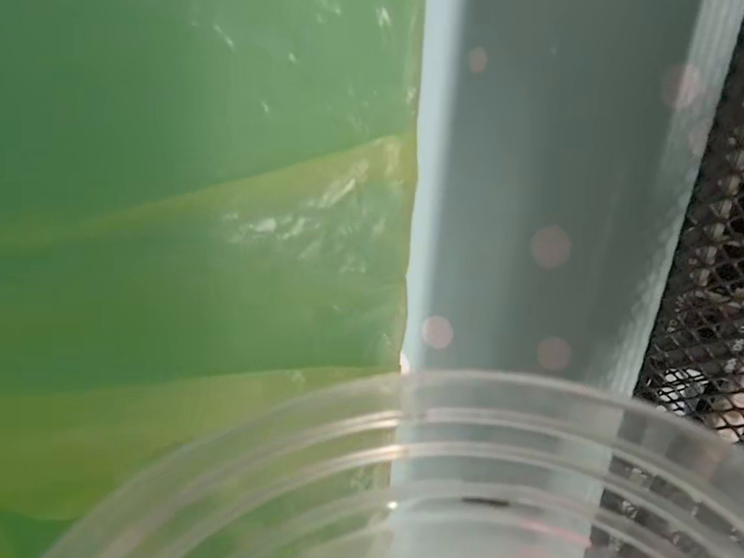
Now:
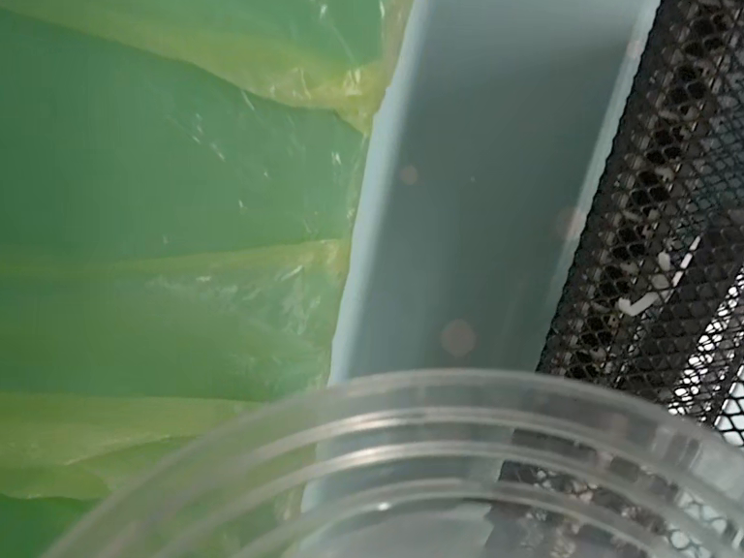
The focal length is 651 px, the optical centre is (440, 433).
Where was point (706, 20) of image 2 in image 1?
out of view
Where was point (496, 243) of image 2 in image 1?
[588, 124]
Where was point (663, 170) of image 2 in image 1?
out of view
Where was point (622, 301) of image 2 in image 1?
out of view
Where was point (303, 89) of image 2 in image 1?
out of view
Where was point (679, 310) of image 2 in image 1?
out of view
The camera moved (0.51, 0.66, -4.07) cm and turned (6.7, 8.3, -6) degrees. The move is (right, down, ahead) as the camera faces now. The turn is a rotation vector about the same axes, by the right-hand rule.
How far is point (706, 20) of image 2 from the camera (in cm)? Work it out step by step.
In image 1: out of view, so can't triangulate
Depth ≈ 19.0 cm
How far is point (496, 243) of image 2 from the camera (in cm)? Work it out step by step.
In image 1: (588, 124)
Lens distortion: small, but non-square pixels can throw off triangulation
Depth ≈ 40.3 cm
